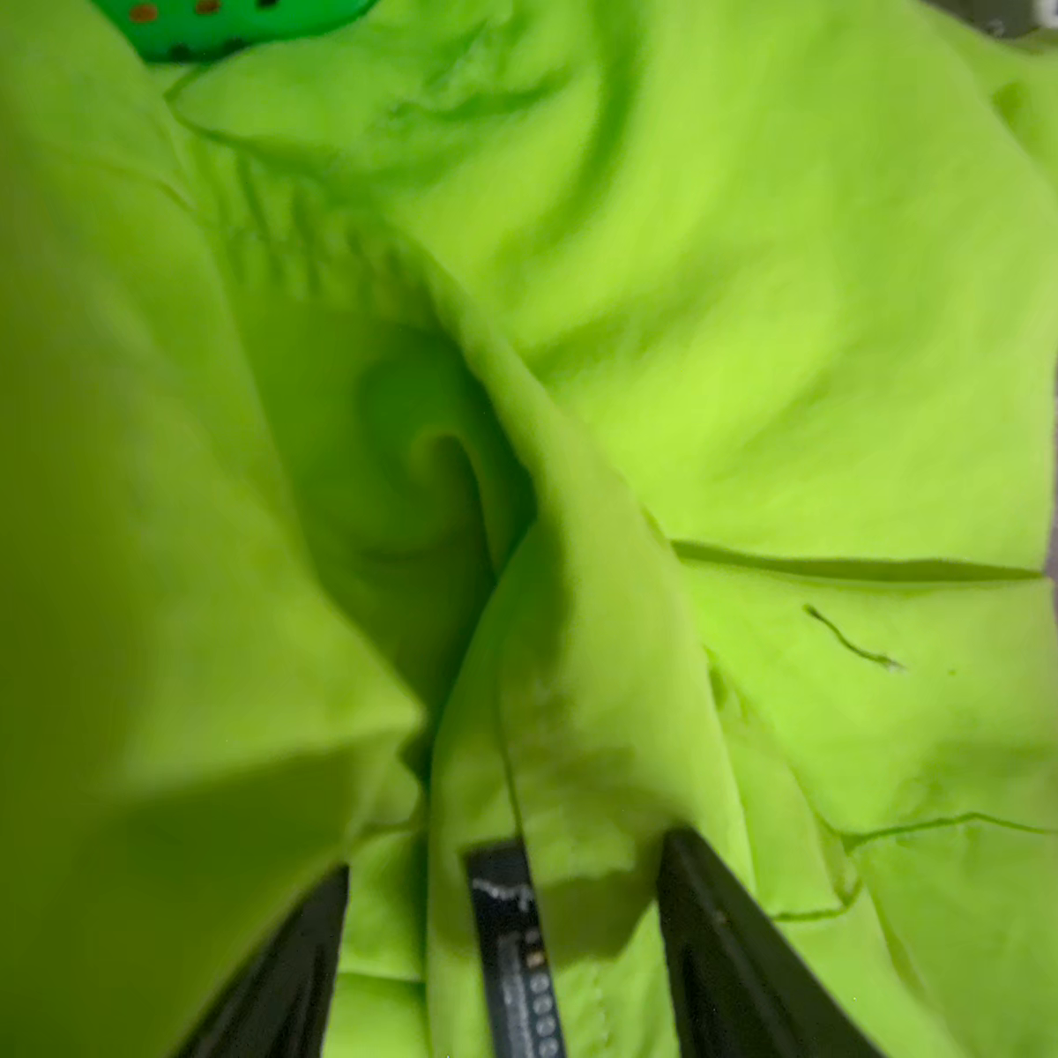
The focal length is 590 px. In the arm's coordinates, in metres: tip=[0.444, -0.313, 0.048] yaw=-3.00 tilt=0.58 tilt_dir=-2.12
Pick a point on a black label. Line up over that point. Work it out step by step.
Black label: at (505, 944)
Where the gripper would land: (508, 861)
Gap right in the picture ≈ -0.002 m
Gap up in the picture ≈ -0.010 m
Picture right, in the arm's axes = (cos(yaw), sin(yaw)) = (cos(-3.00), sin(-3.00)) = (-0.990, -0.141)
Picture up, in the arm's axes = (-sin(yaw), cos(yaw)) = (0.141, -0.990)
Move = gap right · picture right + gap up · picture up = -0.002 · (-0.990, -0.141) + (-0.010) · (0.141, -0.990) = (0.001, 0.010) m
New position = tip + move = (0.444, -0.313) + (0.001, 0.010) = (0.445, -0.303) m
Length of the move = √(0.001² + 0.010²) = 0.010 m
Lined up before moving (within 0.02 m)? 0.010 < 0.02, so yes
